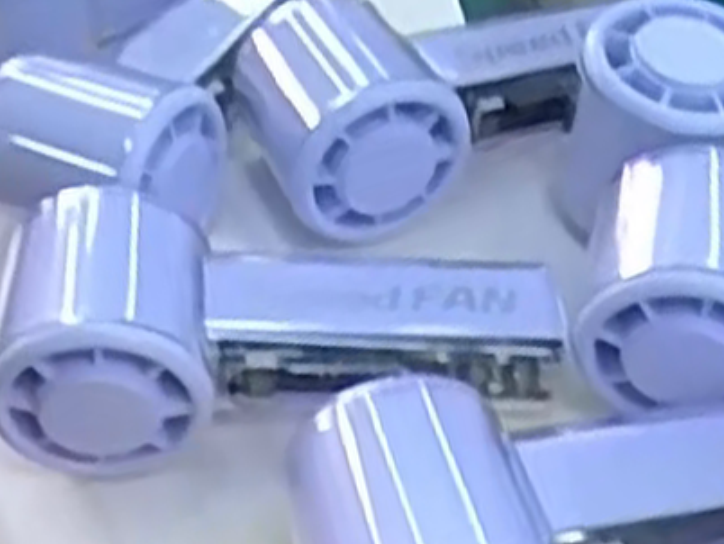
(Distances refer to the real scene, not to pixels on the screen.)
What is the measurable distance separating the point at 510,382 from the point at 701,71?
10.5cm

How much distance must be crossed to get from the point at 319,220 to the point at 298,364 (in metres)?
0.065

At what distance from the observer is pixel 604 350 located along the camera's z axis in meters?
0.382

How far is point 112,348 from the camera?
0.352 meters

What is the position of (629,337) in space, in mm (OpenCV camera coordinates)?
(69, 17, 375)

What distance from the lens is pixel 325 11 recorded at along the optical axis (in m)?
0.457

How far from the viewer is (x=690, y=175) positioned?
38.8cm

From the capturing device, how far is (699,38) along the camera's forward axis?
41.8cm

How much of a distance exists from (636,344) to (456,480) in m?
0.060

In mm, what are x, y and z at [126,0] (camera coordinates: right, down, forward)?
(-83, -96, 510)

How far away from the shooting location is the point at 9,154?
421mm

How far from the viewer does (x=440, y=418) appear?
0.348 meters

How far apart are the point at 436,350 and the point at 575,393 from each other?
41 mm

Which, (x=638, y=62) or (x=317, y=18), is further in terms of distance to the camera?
(x=317, y=18)

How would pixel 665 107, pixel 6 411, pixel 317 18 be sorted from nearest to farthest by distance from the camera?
1. pixel 6 411
2. pixel 665 107
3. pixel 317 18

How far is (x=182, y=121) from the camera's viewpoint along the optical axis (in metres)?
0.415

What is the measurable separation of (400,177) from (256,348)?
8.4 cm

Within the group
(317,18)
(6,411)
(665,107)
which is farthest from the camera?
(317,18)

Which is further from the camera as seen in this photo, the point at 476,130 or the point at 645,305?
the point at 476,130

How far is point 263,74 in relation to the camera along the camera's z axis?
1.515ft

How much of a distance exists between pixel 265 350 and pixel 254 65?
0.118 meters

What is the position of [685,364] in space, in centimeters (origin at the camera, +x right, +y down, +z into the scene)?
(8.4, 2.4, 37.3)

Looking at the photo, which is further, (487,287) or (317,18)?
(317,18)
